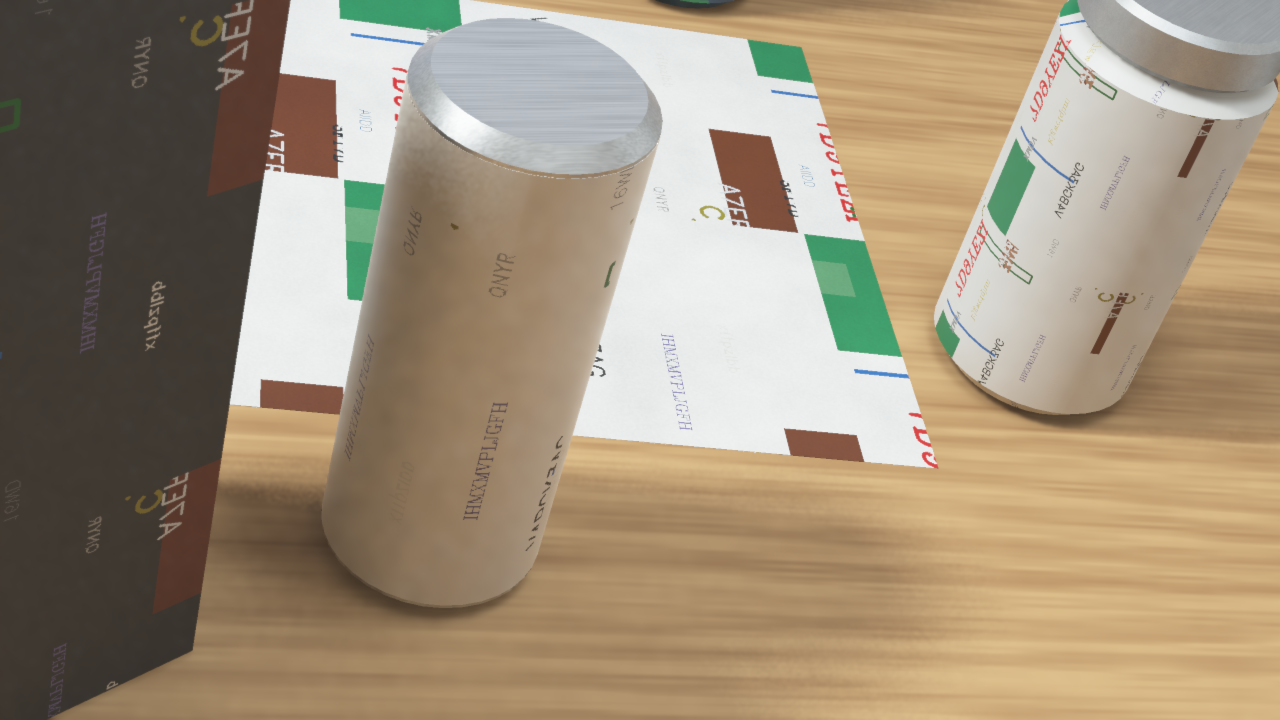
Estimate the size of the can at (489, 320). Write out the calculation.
Real span ≈ 13.8 cm
Edge pixels: (433, 606), (549, 23)
Span in the image = √((549 − 433)² + (606 − 23)²) = 594 px
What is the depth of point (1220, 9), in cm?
53.4
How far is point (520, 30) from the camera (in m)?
0.44
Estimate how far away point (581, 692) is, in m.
0.48
